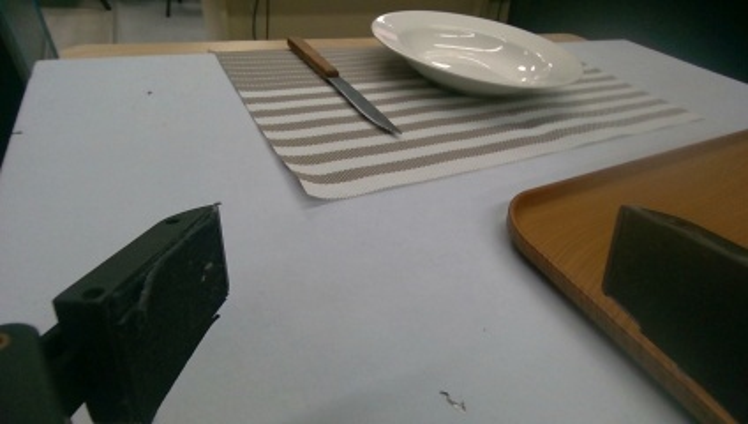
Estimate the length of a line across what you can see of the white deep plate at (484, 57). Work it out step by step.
Real span ≈ 19.0 cm
Edge pixels: (377, 36), (579, 76)
Span in pixels = sqrt((579 - 377)^2 + (76 - 36)^2) = 206 px
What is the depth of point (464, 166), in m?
0.265
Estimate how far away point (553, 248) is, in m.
0.205
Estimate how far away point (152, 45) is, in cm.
41.9
